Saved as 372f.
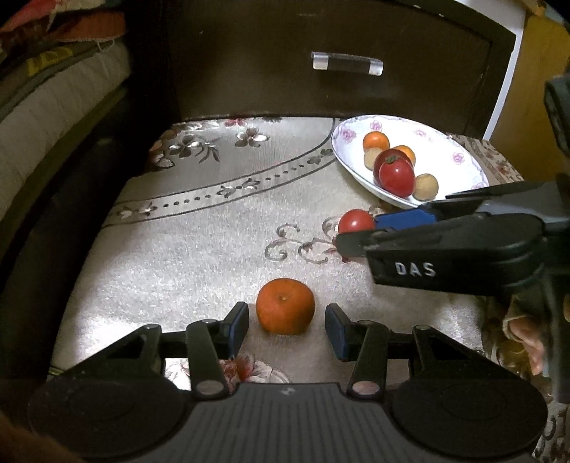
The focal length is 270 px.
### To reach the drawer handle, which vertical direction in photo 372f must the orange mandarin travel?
Up

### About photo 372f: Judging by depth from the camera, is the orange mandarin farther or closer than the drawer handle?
Closer

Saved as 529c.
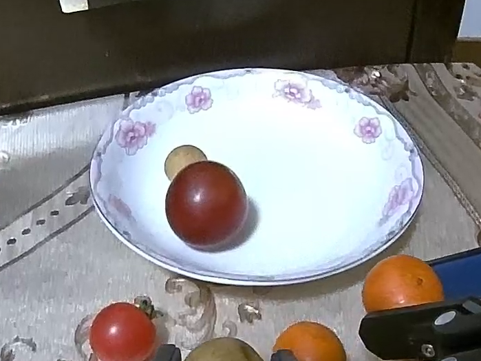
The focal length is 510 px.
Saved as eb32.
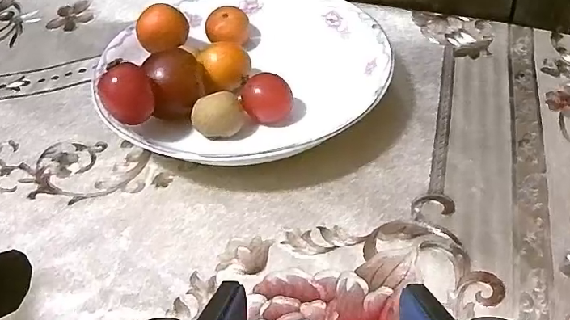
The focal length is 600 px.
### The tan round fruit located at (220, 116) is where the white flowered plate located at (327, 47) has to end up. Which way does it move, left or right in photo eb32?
Left

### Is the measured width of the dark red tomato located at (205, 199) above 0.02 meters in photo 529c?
Yep

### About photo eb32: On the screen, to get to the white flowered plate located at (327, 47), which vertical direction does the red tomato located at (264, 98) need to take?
Up

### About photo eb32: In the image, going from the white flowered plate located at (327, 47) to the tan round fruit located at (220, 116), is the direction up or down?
Down

